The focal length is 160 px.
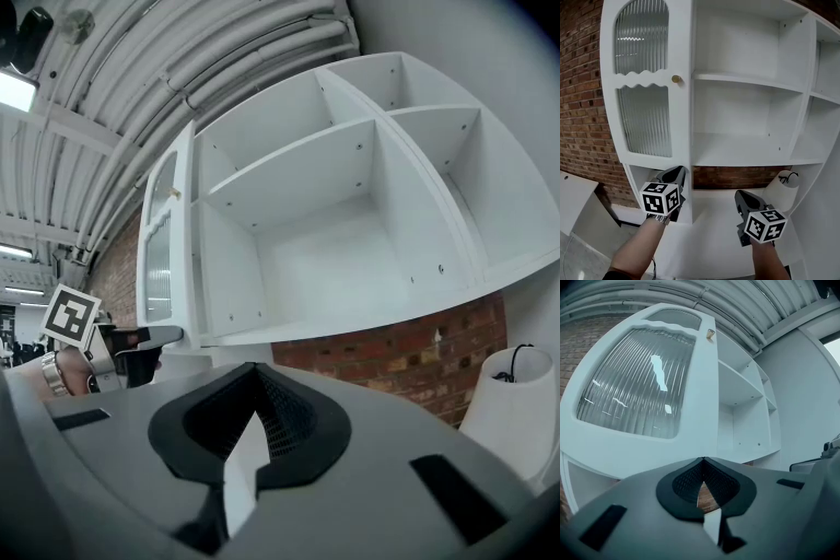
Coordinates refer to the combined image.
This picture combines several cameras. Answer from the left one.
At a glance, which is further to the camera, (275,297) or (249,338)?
(275,297)

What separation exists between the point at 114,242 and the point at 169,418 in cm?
246.4

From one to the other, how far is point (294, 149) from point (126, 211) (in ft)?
6.685

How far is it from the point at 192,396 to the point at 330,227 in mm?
482

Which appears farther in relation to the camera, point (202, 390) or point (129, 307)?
point (129, 307)

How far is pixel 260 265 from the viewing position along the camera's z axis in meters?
0.522

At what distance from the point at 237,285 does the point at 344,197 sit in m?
0.381

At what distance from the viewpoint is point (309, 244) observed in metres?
0.475

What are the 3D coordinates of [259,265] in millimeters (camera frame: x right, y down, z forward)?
(-64, -47, 522)

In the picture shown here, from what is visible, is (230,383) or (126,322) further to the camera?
(126,322)

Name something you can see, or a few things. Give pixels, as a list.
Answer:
- door (162,252)

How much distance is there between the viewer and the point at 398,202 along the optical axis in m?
0.278

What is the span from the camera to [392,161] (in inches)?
9.10

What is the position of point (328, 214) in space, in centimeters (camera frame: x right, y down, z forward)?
(14.4, -18.9, 46.0)

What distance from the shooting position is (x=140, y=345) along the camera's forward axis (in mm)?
166

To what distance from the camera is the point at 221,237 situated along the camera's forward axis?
367mm

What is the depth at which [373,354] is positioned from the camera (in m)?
0.425

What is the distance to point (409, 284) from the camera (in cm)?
33.8
